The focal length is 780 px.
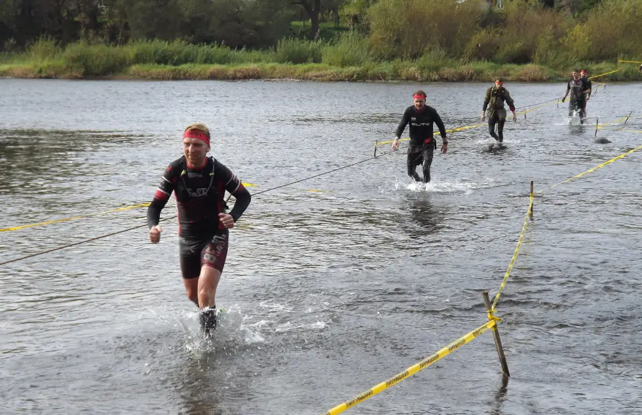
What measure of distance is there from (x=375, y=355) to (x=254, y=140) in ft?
58.0

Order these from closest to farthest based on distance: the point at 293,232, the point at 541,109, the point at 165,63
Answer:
1. the point at 293,232
2. the point at 541,109
3. the point at 165,63

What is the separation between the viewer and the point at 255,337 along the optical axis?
7.21 m

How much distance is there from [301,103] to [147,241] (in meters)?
29.6

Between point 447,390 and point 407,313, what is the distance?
5.64 ft

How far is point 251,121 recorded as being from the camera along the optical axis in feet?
101

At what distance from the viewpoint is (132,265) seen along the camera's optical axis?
974cm

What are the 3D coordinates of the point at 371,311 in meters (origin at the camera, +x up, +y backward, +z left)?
(-1.05, -7.91, -0.51)

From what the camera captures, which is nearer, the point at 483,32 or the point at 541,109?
the point at 541,109

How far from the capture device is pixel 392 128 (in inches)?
1077

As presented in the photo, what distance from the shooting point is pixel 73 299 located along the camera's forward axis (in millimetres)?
8438

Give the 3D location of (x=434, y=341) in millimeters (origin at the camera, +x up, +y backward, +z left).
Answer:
(-1217, -7121, -1035)

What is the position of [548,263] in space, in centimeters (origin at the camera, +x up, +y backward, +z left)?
(-69, -952, -277)

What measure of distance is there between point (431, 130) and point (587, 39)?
5413 centimetres

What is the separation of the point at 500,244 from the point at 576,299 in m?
2.44

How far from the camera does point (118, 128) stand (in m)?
28.0

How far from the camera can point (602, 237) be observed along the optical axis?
1086 cm

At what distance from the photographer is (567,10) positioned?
7894 cm

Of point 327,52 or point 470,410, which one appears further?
point 327,52

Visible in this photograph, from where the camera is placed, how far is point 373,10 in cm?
6488

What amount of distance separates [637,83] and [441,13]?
53.9 feet

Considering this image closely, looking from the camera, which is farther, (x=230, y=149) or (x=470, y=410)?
(x=230, y=149)

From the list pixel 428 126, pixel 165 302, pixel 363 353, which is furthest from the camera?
pixel 428 126
